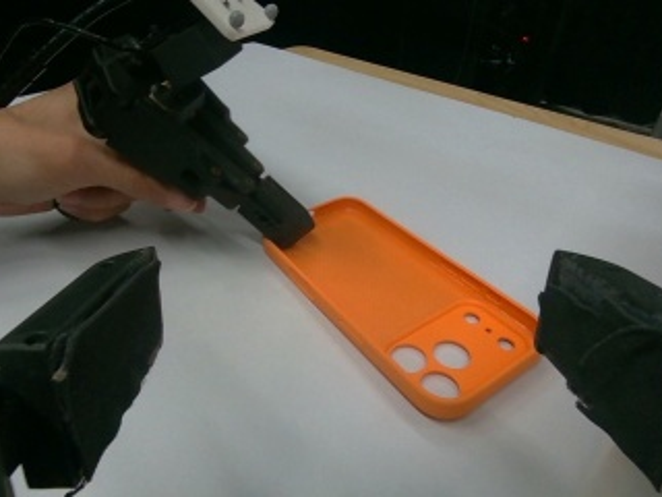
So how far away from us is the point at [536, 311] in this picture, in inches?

9.2 in.

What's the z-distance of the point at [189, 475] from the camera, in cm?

16.4 cm.

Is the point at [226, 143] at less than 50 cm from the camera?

Yep.

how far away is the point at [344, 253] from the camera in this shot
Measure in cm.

26.8 cm.

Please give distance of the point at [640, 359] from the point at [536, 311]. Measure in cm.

17.8 cm.

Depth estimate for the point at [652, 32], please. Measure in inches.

56.6 in.

